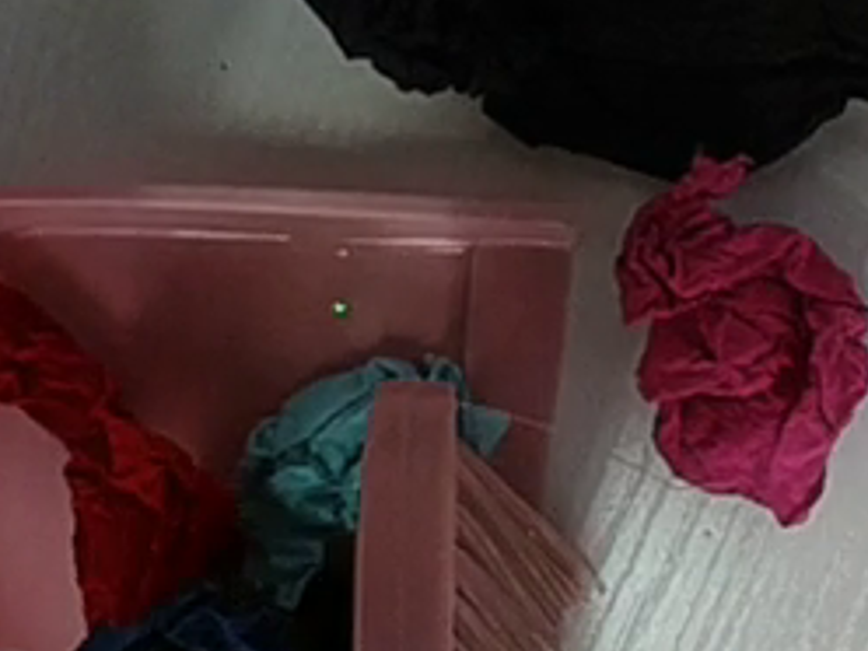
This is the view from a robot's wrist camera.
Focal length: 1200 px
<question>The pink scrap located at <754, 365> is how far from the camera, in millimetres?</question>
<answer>Looks like 171 millimetres.</answer>
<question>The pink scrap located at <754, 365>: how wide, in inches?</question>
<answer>It's about 2 inches across.</answer>
